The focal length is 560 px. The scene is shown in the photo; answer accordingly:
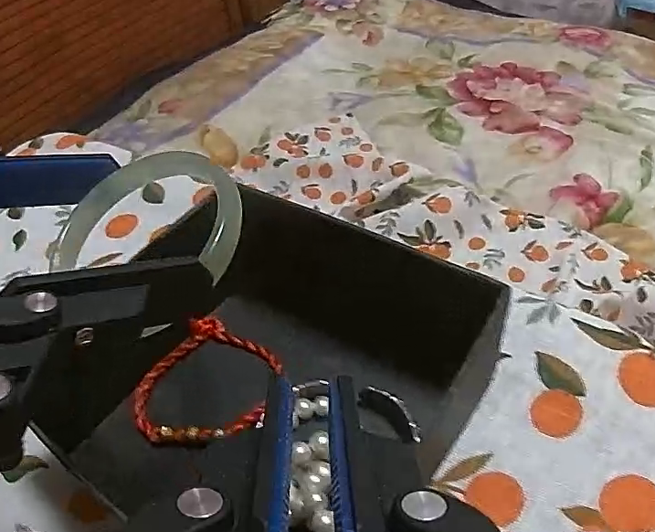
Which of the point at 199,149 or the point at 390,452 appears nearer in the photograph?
the point at 390,452

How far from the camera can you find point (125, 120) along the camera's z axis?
2.851ft

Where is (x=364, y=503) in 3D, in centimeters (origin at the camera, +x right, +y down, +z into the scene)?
(0.6, 3.7, 8.2)

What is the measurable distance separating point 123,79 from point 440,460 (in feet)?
3.531

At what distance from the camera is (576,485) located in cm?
17.8

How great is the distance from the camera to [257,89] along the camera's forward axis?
0.954 metres

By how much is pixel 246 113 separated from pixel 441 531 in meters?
0.891

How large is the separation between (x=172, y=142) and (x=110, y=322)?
29.61 inches

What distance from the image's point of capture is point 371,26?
1176 mm

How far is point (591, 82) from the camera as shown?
964 millimetres

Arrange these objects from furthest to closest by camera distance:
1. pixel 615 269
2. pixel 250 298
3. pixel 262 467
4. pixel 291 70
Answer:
pixel 291 70
pixel 615 269
pixel 250 298
pixel 262 467

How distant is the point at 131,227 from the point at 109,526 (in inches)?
7.03

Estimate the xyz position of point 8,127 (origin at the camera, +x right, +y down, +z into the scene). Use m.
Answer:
(-0.556, -0.241, 0.850)

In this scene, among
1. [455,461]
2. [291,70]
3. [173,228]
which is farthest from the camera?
[291,70]

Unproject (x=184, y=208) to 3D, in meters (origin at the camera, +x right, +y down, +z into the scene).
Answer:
(-0.082, -0.033, 0.315)

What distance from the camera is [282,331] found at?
0.245m

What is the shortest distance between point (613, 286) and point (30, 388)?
0.603 meters

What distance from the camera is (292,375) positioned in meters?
0.228

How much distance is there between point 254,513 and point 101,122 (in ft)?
3.084

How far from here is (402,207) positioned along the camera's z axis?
67.2 cm

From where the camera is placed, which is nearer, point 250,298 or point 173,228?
point 173,228

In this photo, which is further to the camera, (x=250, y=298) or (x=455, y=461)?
(x=250, y=298)

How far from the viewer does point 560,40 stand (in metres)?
1.081
